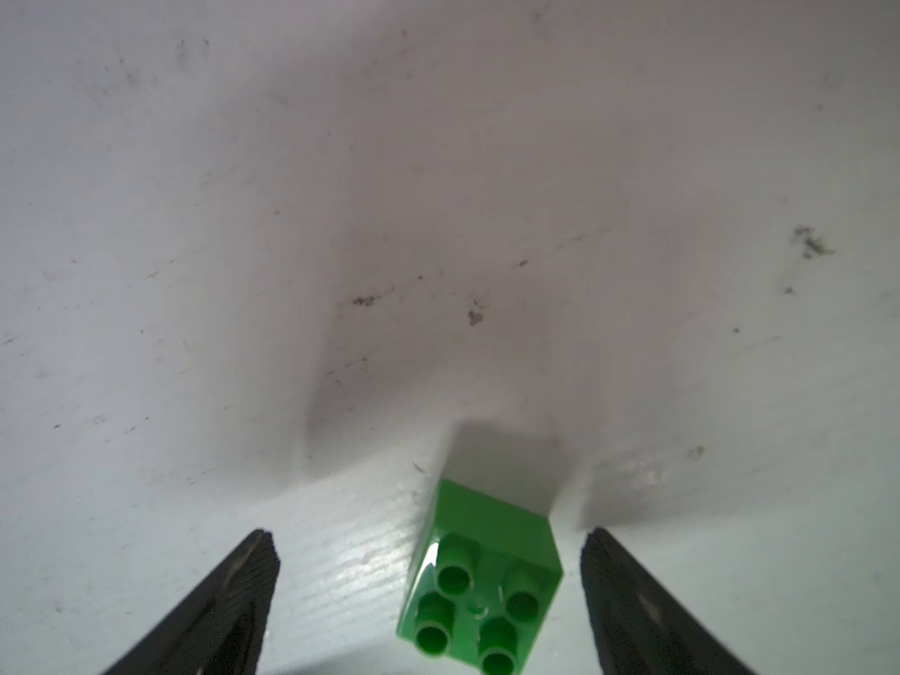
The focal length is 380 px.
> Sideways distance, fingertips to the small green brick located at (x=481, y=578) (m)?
right: 0.012
